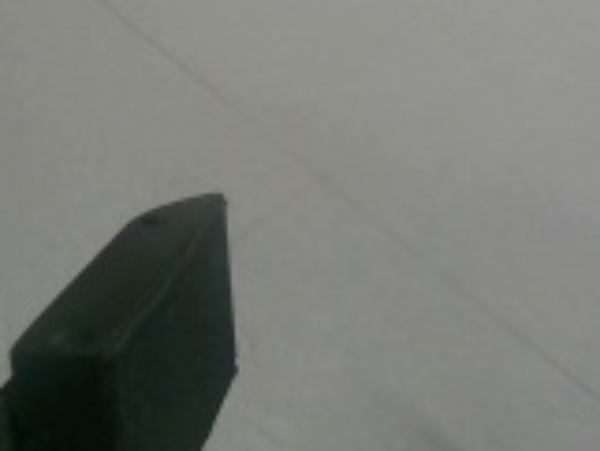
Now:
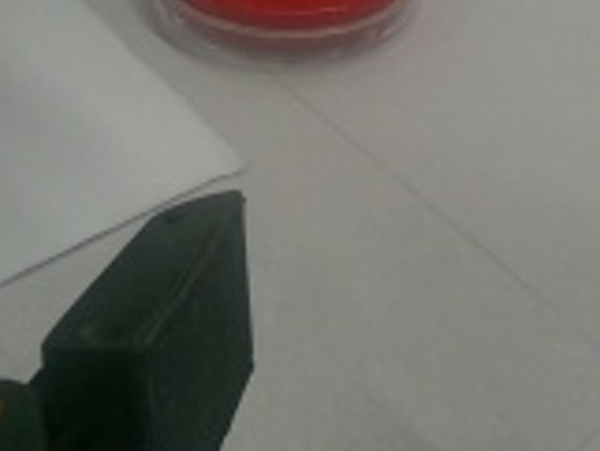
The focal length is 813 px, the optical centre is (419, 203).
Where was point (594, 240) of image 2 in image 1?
[307, 66]
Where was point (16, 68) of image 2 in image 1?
out of view
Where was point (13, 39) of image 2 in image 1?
out of view
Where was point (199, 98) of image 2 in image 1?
out of view
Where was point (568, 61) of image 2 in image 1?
out of view
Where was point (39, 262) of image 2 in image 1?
out of view
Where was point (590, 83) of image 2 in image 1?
out of view
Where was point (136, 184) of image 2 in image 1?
out of view
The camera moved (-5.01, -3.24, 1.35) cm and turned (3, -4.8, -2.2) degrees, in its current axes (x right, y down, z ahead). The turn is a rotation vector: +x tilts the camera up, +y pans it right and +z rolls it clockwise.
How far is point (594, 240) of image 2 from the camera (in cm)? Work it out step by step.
In image 1: (307, 66)
Lens distortion: small
Without the rotation = (307, 66) rotated by (-3, 4.8, 2.2) degrees = (381, 107)
Disparity in x = 381 − 594 = -213 px
Pixels from centre = 381 − 419 = -38 px
Depth = (focal length × move right − pixels from centre × move ahead) / disparity = (813 × (-5.01) − (-38) × 1.35) / (-213) = (-4073.13 − (-51.3)) / (-213) = -4021.83 / (-213) = 18.9 cm
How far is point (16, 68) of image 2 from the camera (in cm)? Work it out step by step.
In image 1: out of view, so can't triangulate
Depth ≈ 20.8 cm
